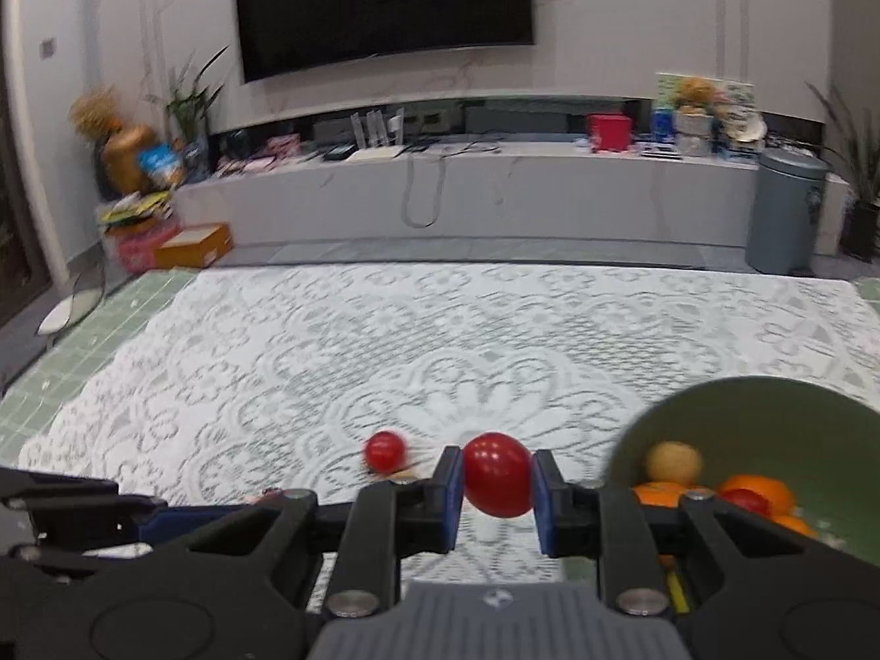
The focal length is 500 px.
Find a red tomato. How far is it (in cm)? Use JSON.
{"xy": [497, 463], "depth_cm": 14.2}
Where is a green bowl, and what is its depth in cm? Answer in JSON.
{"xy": [860, 481], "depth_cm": 22.4}
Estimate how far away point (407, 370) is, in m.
0.415
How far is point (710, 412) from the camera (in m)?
0.254
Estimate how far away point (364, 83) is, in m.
1.729
